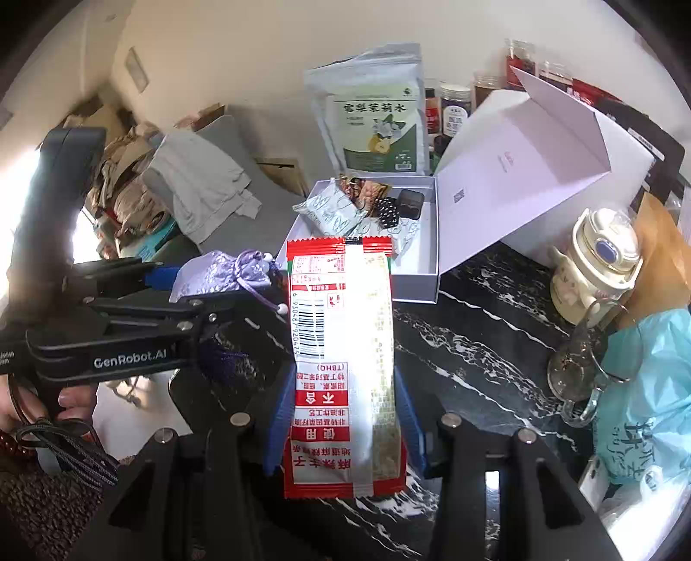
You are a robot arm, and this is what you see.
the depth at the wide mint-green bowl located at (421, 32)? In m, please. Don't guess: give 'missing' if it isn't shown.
missing

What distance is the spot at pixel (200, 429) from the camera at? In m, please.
Depth: 0.307 m.

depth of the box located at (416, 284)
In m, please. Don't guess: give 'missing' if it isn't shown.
0.314 m.

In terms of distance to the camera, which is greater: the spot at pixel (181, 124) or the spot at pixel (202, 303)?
It would be the spot at pixel (181, 124).

